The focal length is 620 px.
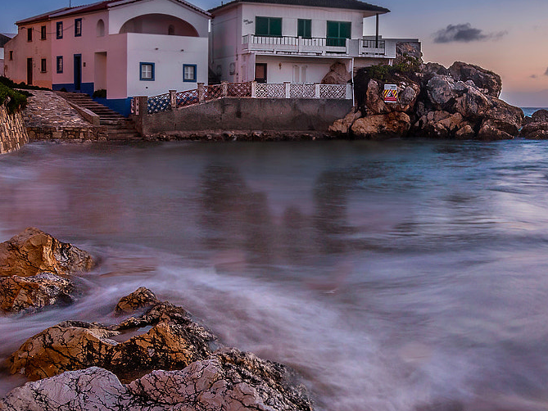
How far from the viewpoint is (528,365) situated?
16.3ft

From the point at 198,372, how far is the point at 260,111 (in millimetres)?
30888

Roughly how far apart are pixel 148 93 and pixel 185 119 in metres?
4.38

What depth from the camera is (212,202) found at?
14.2 metres

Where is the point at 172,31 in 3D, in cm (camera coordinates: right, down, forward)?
(-570, -1038, 3827)

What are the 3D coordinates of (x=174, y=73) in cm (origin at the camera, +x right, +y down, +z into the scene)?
(-525, -746, 3623)

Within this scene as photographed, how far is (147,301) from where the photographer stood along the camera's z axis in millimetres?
5714

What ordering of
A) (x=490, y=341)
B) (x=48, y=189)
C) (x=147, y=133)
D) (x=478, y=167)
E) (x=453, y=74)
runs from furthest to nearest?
(x=453, y=74), (x=147, y=133), (x=478, y=167), (x=48, y=189), (x=490, y=341)

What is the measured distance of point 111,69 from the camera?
36000mm

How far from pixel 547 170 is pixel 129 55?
23.3m

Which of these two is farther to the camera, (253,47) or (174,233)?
(253,47)

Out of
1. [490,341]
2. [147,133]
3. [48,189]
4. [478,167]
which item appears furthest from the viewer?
[147,133]

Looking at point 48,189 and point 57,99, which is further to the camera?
point 57,99

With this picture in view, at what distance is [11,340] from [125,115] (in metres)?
30.2

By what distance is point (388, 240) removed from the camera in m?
10.3

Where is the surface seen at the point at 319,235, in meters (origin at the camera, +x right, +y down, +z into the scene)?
(0.81, 0.49, 10.63)

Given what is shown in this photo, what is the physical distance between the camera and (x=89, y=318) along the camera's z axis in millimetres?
5800

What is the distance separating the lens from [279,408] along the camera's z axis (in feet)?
11.2

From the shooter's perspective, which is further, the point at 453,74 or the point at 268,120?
the point at 453,74

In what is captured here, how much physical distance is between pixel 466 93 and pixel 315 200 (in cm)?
2432

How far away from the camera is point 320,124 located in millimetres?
34701

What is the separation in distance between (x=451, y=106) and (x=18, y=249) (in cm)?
3162

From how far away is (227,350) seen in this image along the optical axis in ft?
12.8
